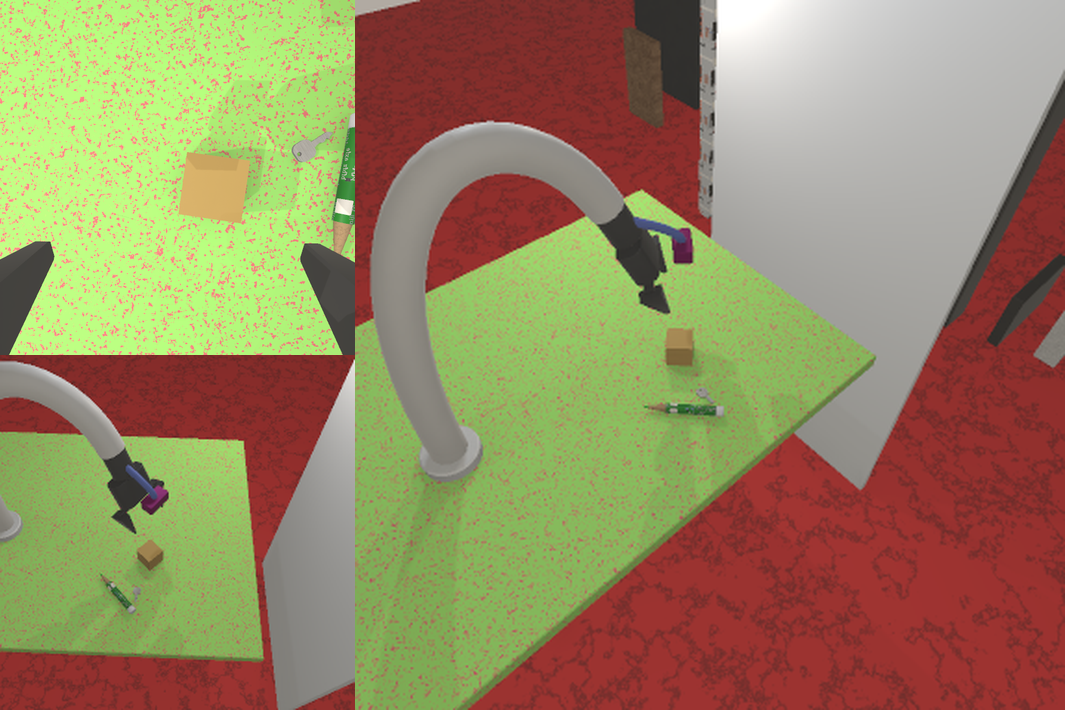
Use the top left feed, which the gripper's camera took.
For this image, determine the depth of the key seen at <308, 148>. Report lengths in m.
0.211m
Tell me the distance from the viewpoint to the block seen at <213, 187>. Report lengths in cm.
17.2cm
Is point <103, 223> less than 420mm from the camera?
yes
